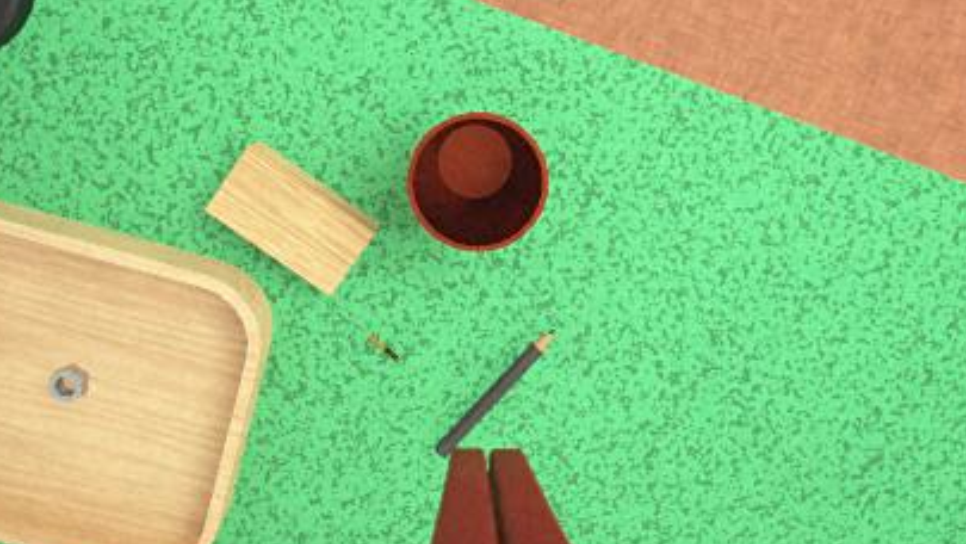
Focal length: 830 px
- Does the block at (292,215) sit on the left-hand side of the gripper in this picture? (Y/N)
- Y
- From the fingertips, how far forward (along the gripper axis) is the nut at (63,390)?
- 357 mm
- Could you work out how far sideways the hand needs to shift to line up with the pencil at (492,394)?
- Right 24 mm
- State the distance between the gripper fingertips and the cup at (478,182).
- 354 mm
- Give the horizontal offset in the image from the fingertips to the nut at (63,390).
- Left 236 mm
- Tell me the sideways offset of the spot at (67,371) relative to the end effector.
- Left 230 mm
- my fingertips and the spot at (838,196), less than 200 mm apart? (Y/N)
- N
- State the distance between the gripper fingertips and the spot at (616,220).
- 370 mm
